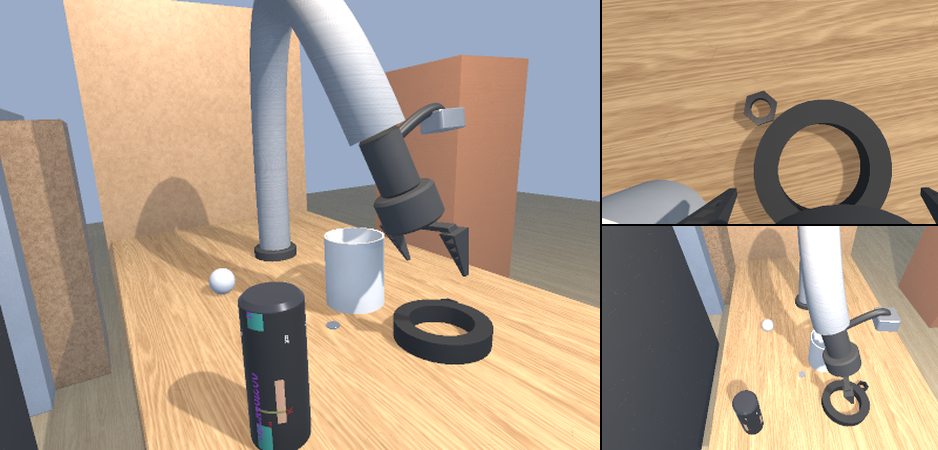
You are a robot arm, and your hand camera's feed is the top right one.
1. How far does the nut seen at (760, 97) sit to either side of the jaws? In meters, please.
Left by 0.052 m.
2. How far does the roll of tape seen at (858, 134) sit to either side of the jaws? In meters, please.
Right by 0.030 m.
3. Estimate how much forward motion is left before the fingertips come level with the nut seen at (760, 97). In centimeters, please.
Around 8.7 cm.
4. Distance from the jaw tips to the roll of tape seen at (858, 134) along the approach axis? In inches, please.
Around 3.1 in.
